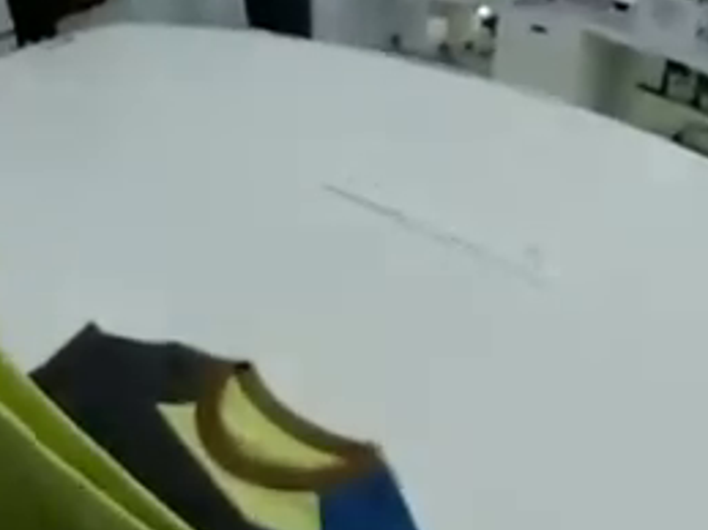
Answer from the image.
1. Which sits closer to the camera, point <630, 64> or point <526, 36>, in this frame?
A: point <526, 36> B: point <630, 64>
A: point <526, 36>
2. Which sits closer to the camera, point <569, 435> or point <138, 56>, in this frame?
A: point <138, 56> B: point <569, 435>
B: point <569, 435>
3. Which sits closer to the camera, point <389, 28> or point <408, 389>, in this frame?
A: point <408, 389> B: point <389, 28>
A: point <408, 389>
